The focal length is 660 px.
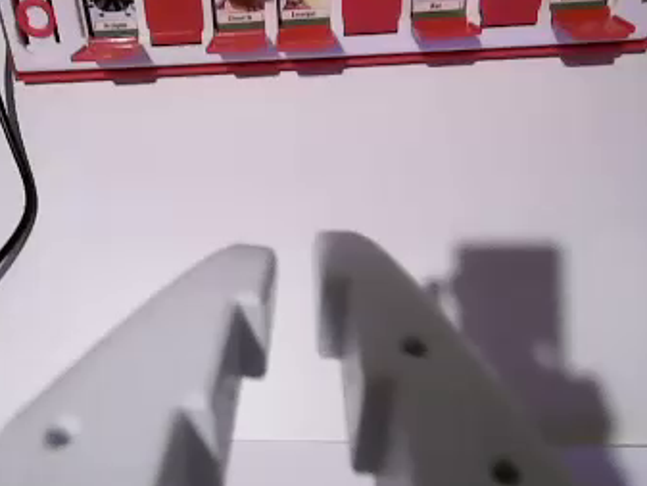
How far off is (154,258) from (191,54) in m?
0.10

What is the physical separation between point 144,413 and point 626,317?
0.933 feet

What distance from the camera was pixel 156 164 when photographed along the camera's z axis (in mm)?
318

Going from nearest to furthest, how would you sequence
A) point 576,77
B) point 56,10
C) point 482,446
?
1. point 482,446
2. point 56,10
3. point 576,77

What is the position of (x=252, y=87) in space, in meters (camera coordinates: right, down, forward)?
(-0.035, -0.078, 0.327)

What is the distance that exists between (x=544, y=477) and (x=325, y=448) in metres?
0.24

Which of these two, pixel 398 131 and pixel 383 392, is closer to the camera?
pixel 383 392

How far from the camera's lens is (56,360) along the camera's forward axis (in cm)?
30.0

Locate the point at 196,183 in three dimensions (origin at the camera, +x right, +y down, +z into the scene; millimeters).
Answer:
(-61, -29, 318)

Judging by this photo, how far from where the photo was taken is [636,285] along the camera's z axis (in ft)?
1.03

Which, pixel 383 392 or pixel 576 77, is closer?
pixel 383 392

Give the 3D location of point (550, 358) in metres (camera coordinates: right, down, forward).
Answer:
(0.096, 0.049, 0.308)

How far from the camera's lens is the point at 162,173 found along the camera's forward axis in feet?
1.04

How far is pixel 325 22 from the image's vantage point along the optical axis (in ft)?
1.02

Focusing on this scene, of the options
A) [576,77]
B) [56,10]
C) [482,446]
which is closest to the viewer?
[482,446]

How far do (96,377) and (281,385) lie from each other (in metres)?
0.23

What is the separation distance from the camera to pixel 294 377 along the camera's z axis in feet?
0.99

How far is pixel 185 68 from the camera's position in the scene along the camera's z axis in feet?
1.05

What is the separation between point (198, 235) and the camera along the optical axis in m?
0.31

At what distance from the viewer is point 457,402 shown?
74 mm

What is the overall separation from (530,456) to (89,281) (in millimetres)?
272

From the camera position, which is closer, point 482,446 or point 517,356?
point 482,446

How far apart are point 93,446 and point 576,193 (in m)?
0.29
